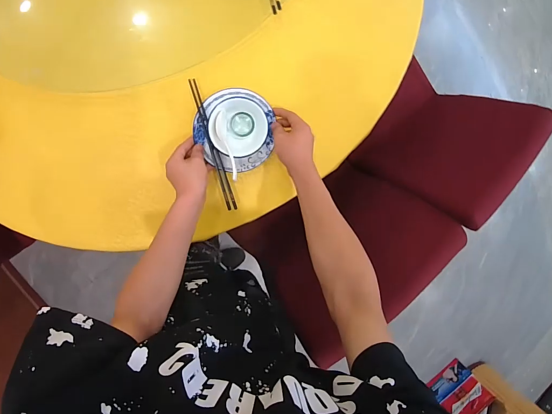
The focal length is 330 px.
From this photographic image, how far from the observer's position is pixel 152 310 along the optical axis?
434 millimetres

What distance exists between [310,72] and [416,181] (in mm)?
383

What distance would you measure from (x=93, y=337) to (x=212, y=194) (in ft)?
1.373

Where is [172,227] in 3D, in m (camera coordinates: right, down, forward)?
(-0.159, 0.034, 0.495)

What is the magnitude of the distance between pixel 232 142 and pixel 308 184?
0.171 metres

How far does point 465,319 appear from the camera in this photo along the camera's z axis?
1.967 m

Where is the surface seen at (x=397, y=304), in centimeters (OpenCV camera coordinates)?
(23.8, 19.3, 60.3)

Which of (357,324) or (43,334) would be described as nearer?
(43,334)

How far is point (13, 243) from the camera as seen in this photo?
94.1cm

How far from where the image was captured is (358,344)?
1.242 feet

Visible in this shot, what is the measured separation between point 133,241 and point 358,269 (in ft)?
1.475

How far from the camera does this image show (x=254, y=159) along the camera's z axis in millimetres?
642

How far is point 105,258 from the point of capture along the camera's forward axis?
1.379 m

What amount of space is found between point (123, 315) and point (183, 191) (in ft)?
0.739

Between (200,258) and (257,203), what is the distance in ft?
0.550

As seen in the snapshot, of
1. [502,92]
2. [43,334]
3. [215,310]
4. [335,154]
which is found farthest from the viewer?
[502,92]

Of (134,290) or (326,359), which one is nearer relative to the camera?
(134,290)

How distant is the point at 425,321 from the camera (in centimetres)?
182.5

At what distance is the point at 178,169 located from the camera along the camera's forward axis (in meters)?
0.550

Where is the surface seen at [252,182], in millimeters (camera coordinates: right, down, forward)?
(-48, -49, 679)

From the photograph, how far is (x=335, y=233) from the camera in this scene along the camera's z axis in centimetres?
48.7

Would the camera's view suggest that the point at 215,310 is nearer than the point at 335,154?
Yes

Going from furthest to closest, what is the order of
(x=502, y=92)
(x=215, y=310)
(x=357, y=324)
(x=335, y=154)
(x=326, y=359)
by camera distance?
1. (x=502, y=92)
2. (x=335, y=154)
3. (x=326, y=359)
4. (x=215, y=310)
5. (x=357, y=324)
